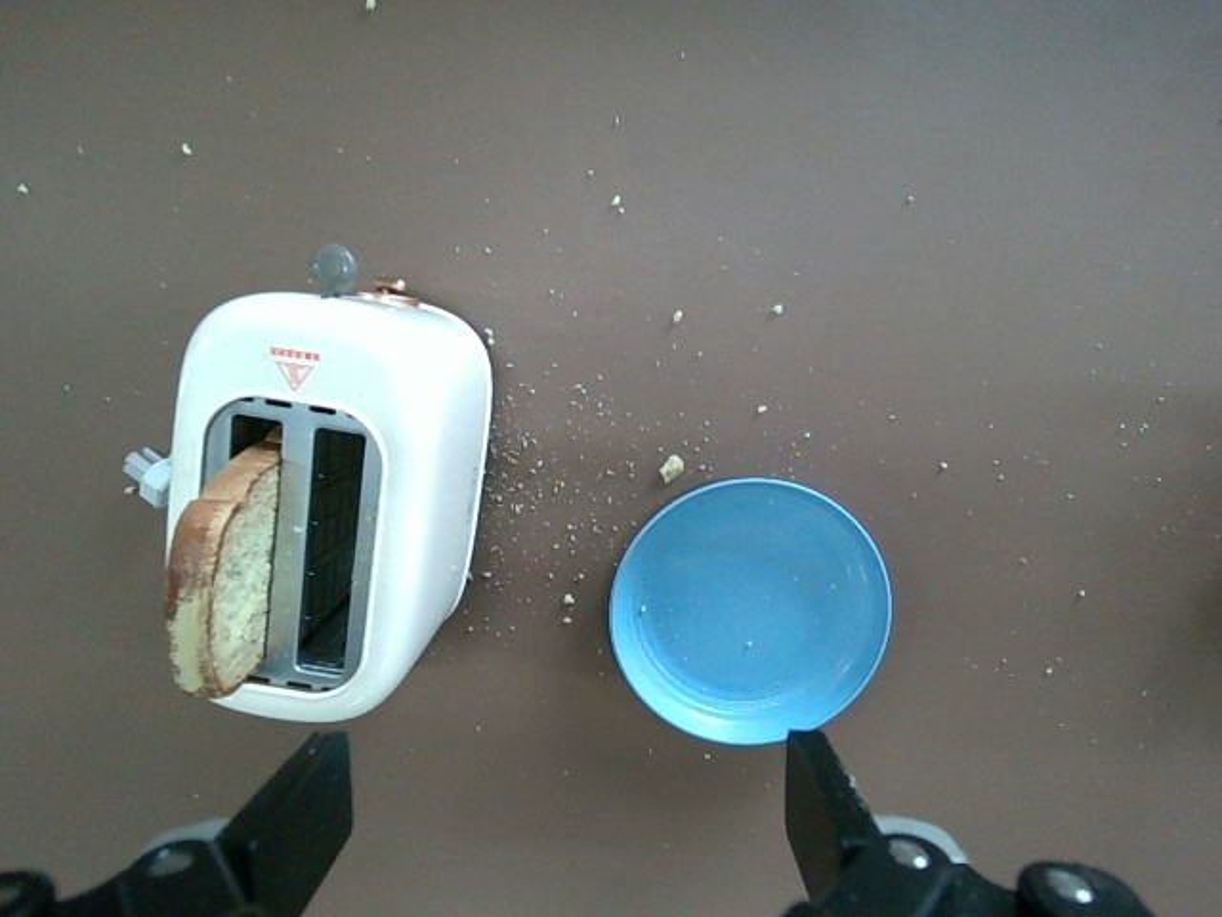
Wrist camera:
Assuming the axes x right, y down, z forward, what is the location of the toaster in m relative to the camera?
-0.117, -0.040, 0.351
